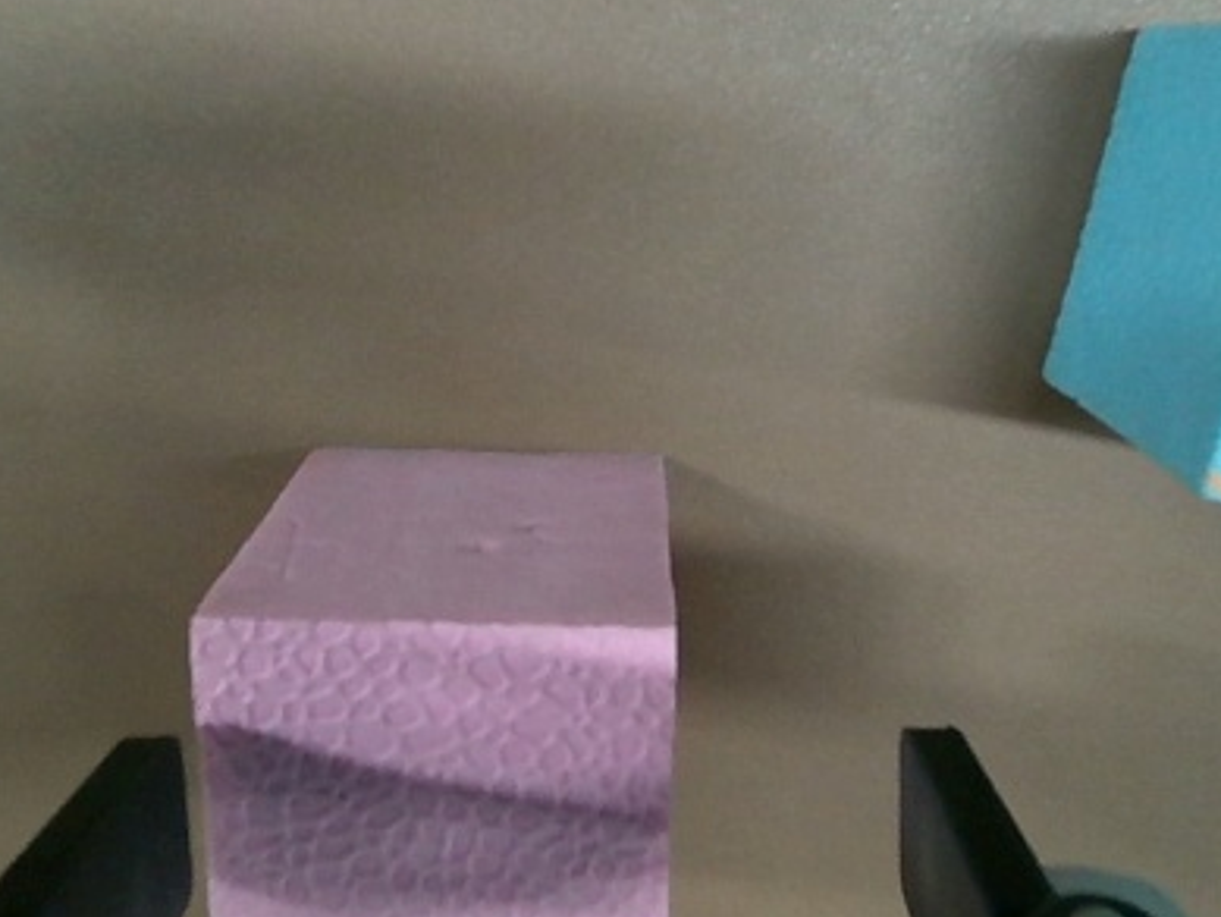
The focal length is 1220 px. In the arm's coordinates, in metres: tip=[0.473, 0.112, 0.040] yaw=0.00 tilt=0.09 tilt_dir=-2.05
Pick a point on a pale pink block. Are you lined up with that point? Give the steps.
Pale pink block: at (437, 745)
Spot straight below the gripper: (545, 748)
Offset right in the picture: about -0.010 m
Offset up in the picture: about 0.014 m
Picture right, in the arm's axes = (cos(yaw), sin(yaw)) = (cos(0.00), sin(0.00)) = (1.000, 0.000)
Picture up, in the arm's axes = (-sin(yaw), cos(yaw)) = (0.000, 1.000)
Move = offset right * picture right + offset up * picture up = -0.010 * (1.000, 0.000) + 0.014 * (0.000, 1.000) = (-0.010, 0.014) m
Goal = tip + move = (0.473, 0.112) + (-0.010, 0.014) = (0.463, 0.126) m
Length of the move = sqrt((-0.010)^2 + 0.014^2) = 0.017 m
Lined up (within 0.02 m)? 0.017 < 0.02, so yes
